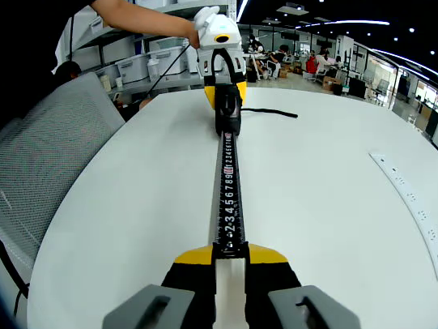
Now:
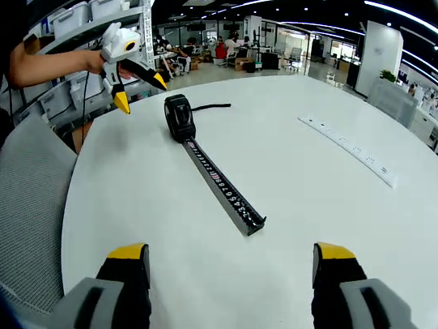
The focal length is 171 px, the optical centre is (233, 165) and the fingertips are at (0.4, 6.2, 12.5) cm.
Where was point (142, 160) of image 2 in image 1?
[176, 145]
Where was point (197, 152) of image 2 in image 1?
[227, 143]
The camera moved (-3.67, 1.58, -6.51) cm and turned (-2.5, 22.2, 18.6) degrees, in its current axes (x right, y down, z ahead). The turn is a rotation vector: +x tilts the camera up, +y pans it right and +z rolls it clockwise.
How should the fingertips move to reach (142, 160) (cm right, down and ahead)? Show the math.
Match in image 1: (176, 145)
Lens distortion: too large to triangulate
Depth by eye ~ 29.4 cm
Right of the camera ~ -17.5 cm
Down from the camera ~ -1.1 cm
From the fingertips = (right, down, depth) - fingertips = (-17.5, -1.1, 29.4) - (0.4, 6.2, 12.5) = (-17.9, -7.3, 16.9) cm
Between the fingers? no
